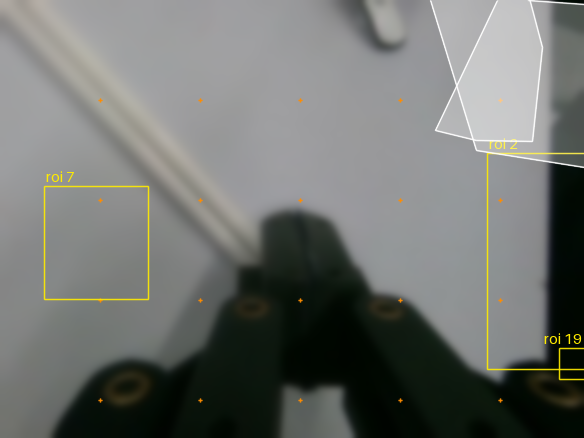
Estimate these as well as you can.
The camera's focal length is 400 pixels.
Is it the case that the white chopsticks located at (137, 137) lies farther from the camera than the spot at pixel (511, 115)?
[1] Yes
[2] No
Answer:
[2]
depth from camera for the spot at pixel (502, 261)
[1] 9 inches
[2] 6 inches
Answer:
[2]
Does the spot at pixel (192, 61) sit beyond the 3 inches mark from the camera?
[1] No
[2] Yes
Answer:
[2]
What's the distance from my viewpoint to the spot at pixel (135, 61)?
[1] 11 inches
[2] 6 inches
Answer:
[2]
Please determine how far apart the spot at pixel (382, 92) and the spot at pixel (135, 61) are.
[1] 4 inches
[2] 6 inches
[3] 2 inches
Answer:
[1]
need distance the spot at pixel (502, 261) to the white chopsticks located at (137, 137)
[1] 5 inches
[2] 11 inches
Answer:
[1]
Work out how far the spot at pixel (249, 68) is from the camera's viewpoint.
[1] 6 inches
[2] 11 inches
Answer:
[1]
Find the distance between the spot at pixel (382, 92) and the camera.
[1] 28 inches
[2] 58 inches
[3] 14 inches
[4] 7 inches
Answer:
[4]
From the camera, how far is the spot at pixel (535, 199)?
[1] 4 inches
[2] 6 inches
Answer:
[2]
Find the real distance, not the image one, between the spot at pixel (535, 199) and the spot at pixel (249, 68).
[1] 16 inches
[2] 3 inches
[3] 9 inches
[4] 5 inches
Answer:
[4]
